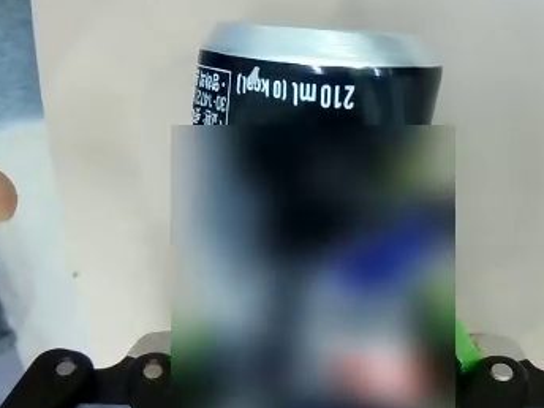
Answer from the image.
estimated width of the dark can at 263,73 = 0.018 m
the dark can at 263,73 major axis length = 0.048 m
